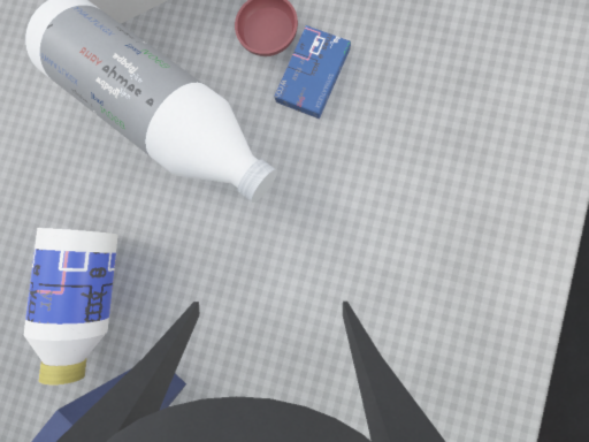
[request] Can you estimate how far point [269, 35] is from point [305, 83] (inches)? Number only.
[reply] 2.4
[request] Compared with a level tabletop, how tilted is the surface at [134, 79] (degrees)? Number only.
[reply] 5
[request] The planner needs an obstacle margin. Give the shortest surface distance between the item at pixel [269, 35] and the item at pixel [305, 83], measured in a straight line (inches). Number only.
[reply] 0.2
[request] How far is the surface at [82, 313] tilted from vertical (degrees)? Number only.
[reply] 37
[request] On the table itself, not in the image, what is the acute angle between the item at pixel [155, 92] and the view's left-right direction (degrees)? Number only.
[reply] 37
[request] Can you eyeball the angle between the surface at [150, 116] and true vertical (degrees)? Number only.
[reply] 72
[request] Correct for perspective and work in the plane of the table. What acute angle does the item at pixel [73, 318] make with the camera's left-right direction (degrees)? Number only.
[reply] 86
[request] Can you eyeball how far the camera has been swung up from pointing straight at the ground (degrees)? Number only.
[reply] 8
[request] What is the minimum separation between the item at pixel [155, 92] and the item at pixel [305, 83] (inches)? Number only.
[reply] 1.5
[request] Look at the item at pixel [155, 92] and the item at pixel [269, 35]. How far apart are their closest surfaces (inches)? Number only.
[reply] 2.1
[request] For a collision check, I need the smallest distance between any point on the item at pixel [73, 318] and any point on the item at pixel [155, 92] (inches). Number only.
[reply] 2.6
